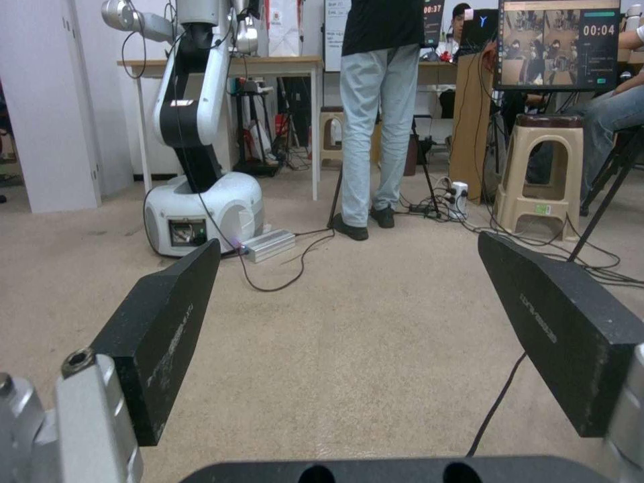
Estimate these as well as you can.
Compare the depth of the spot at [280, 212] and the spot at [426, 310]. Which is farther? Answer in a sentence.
In terms of distance to the camera, between the spot at [280, 212] and the spot at [426, 310] the larger belongs to the spot at [280, 212].
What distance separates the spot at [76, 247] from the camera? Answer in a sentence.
From the look of it, the spot at [76, 247] is 1.52 meters from the camera.
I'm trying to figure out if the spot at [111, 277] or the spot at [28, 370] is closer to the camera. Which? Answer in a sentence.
Of the spot at [111, 277] and the spot at [28, 370], nearest the camera position is the spot at [28, 370].
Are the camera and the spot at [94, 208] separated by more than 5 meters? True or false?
False
